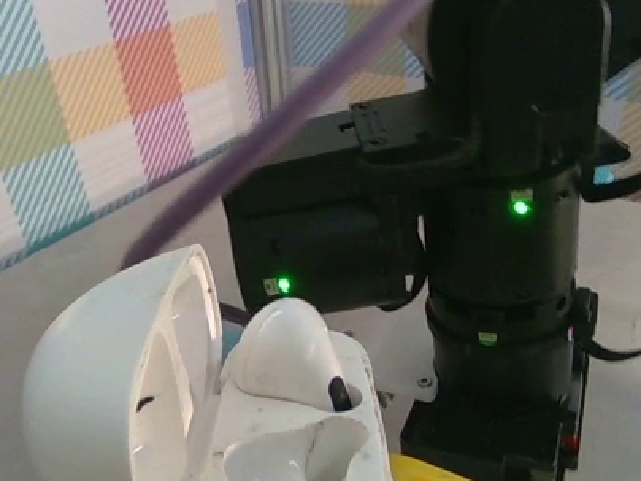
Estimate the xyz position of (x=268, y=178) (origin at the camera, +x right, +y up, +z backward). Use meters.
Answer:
(-0.017, 0.020, -0.205)

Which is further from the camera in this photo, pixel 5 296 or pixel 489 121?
pixel 5 296

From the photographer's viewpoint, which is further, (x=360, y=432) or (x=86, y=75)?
(x=86, y=75)

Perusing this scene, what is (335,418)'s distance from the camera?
7.0 cm

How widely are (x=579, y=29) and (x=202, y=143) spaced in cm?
72.6

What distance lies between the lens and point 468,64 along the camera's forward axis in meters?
0.173

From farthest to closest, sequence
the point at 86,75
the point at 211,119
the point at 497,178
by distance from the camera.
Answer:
the point at 211,119 → the point at 86,75 → the point at 497,178

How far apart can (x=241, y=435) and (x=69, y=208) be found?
677mm

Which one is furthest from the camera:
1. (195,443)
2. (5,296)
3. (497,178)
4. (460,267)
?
(5,296)

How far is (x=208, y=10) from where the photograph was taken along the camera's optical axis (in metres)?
0.808

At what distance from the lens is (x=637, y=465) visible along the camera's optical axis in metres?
0.364

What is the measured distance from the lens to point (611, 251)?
0.568 meters

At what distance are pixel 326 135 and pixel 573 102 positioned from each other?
0.081 metres

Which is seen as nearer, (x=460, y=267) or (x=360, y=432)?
(x=360, y=432)

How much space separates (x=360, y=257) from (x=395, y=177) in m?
0.031

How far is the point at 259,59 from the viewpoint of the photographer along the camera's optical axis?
2.955 feet

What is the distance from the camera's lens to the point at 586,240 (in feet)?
1.926

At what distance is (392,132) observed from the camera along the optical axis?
0.680 feet

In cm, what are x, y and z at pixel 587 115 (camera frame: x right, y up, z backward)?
(7.3, 3.4, -17.4)

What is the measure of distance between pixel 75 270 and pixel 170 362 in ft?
1.856

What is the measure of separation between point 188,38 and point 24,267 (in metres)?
0.360

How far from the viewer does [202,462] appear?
0.212ft

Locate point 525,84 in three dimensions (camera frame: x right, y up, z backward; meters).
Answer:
(0.054, 0.041, -0.168)
